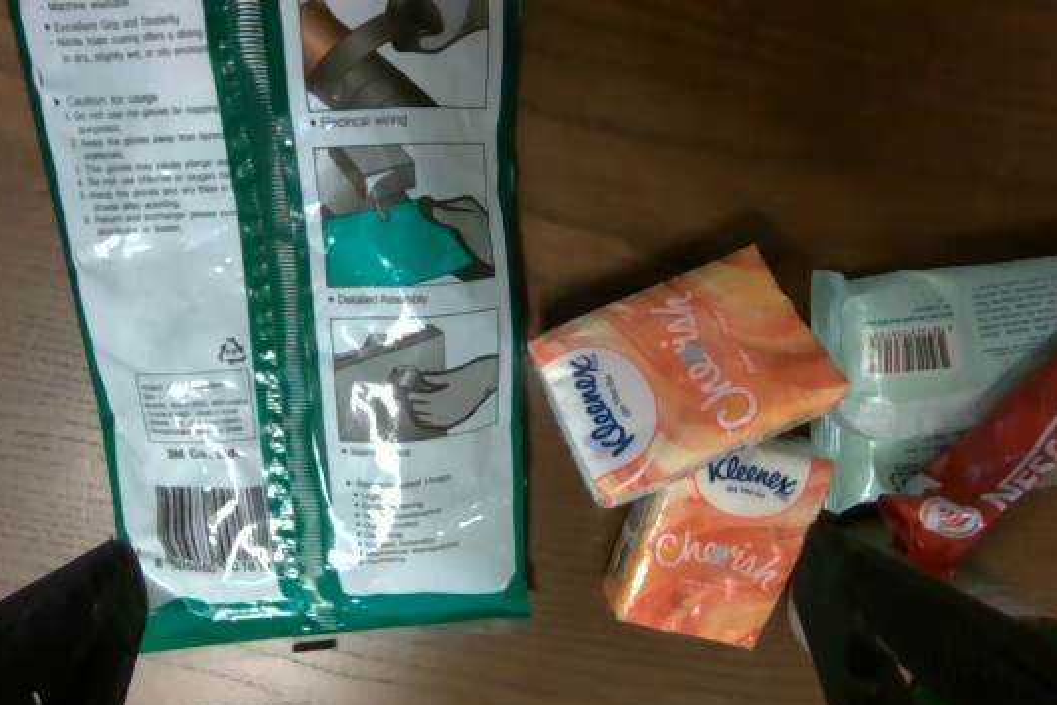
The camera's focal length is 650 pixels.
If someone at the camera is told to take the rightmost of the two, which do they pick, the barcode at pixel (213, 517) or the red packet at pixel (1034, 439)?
the red packet

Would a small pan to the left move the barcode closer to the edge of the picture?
no

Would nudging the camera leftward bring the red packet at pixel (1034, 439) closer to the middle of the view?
no

